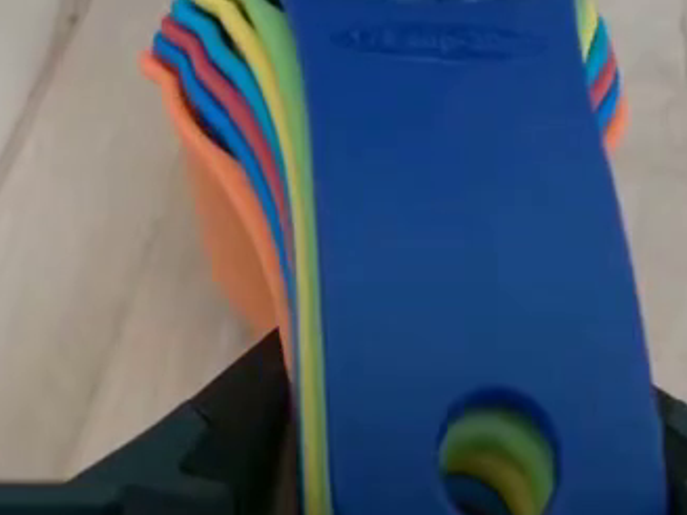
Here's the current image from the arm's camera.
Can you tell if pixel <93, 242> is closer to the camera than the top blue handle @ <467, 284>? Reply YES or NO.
NO.
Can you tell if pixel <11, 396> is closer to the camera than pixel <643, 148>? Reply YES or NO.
YES.
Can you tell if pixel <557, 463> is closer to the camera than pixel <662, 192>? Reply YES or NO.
YES.
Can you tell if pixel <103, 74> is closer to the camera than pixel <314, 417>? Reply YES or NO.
NO.
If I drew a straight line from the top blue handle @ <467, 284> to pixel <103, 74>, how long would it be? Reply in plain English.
The segment joining the top blue handle @ <467, 284> and pixel <103, 74> has a length of 16.4 cm.
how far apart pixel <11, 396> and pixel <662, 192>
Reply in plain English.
The real-world distance between pixel <11, 396> and pixel <662, 192> is approximately 17.0 cm.
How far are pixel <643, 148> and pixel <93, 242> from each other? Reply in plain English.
The actual distance between pixel <643, 148> and pixel <93, 242> is close to 14.9 cm.
